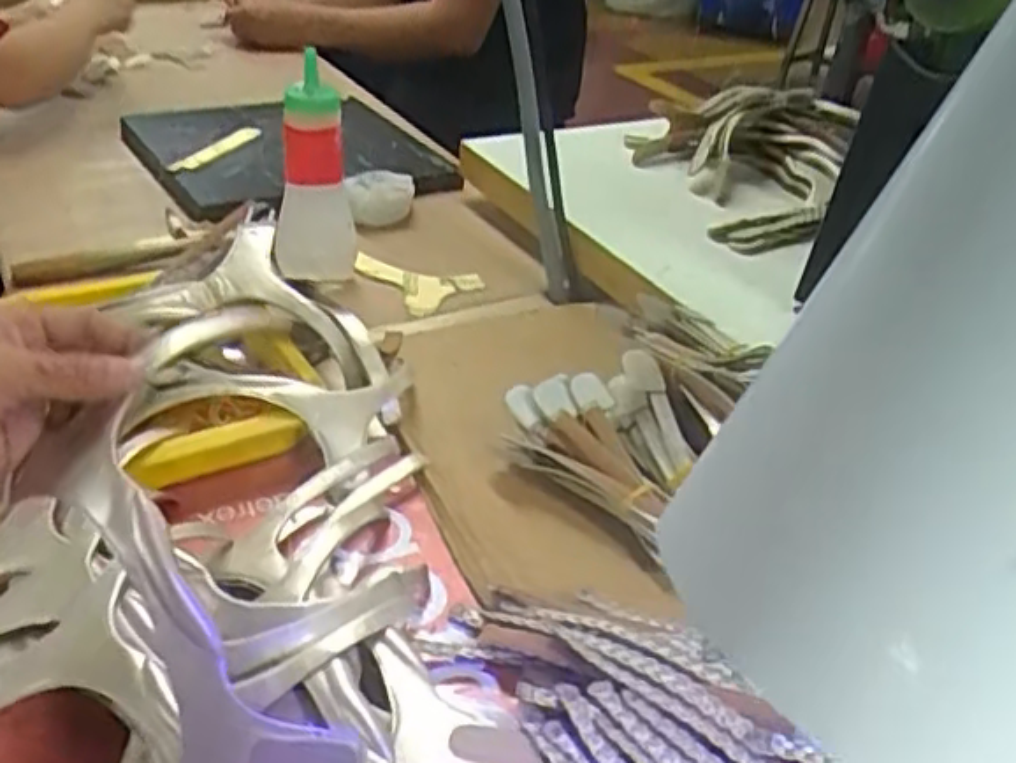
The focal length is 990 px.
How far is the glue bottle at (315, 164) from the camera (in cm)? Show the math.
Endpoints: (315, 48), (315, 282)
Actual size: about 19.9 cm
Size in pixels = 282 - 48 = 234 px
Distance from the camera = focal length * actual size / size in pixels = 990 * 19.9 / 234 = 84.2 cm
